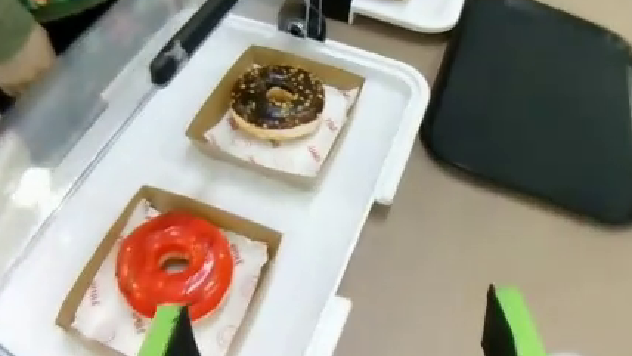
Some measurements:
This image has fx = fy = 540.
To centre the white display tray @ (431, 11) in the photo, should the camera be panned right or left?
Right.
Sorting the chocolate donut @ (276, 99) and the red-glazed donut @ (169, 237) by pixel x in ascending order, which comes first, the red-glazed donut @ (169, 237) or the chocolate donut @ (276, 99)?
The red-glazed donut.
Shove the red-glazed donut @ (169, 237) toward the chocolate donut @ (276, 99): does it go right or left in this picture?
Right.
